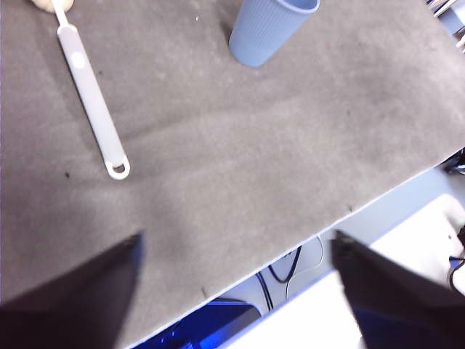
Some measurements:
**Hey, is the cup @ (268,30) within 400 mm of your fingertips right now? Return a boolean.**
True

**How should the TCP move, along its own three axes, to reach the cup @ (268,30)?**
Right by 33 mm / up by 93 mm / forward by 277 mm

